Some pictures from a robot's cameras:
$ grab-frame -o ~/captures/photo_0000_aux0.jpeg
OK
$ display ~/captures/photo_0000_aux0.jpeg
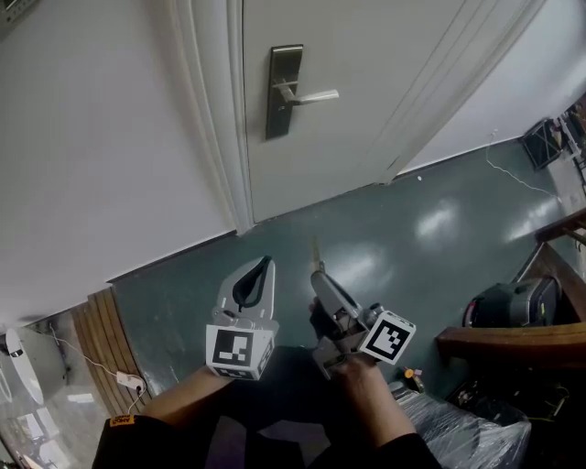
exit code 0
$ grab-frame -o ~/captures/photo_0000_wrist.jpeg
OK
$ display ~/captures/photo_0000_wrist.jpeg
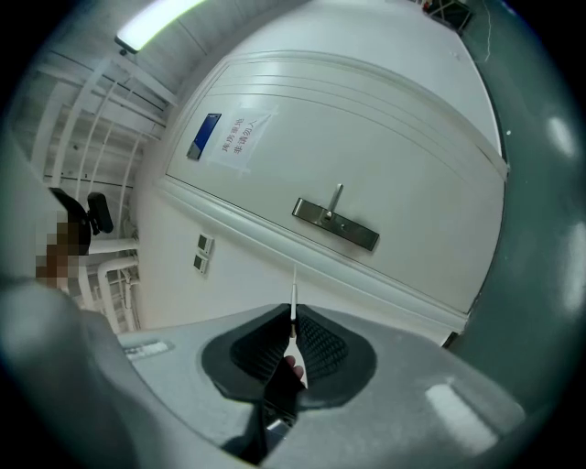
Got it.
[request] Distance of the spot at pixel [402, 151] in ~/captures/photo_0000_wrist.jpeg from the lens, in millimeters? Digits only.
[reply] 420
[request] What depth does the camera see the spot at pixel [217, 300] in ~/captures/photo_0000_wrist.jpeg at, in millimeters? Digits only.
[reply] 597
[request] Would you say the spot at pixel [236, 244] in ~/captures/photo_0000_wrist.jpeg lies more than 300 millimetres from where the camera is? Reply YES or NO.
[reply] YES.
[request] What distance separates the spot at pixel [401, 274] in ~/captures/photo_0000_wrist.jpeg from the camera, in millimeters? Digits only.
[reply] 457
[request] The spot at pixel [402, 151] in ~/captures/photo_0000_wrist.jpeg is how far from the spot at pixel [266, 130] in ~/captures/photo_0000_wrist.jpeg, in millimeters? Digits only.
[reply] 566
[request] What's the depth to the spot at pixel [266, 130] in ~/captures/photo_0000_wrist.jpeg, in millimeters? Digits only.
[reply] 505
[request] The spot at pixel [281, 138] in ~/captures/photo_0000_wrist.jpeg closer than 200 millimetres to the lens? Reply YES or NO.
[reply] NO.
